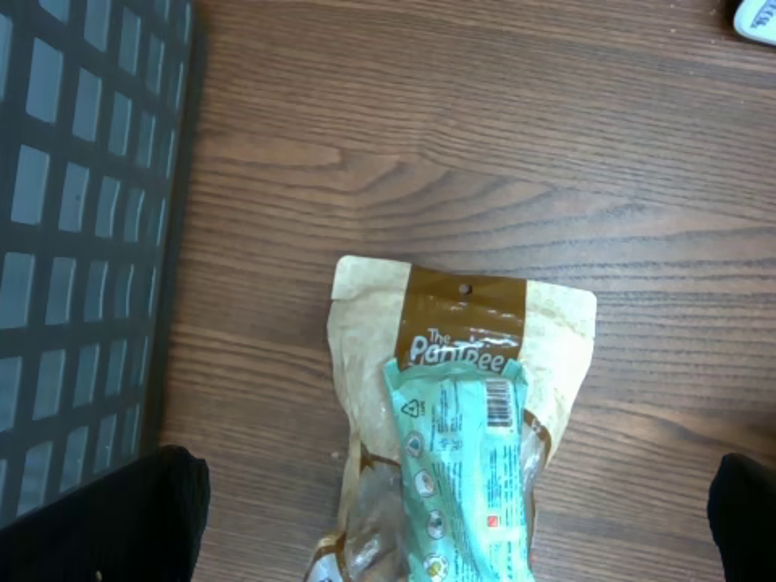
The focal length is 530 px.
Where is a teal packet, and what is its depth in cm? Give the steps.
Position in the image: (456, 401)
Opposite edges: (402, 471), (522, 468)
Span in pixels = √((522 − 402)² + (471 − 468)²) = 120 px
Real span ≈ 6.1 cm
Depth = focal length × real span / span in pixels = 530 × 6.1 / 120 = 26.9 cm
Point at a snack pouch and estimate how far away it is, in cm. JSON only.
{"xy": [421, 316], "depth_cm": 29.3}
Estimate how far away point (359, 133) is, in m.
0.32
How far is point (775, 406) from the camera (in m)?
0.31
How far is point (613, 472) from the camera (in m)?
0.31
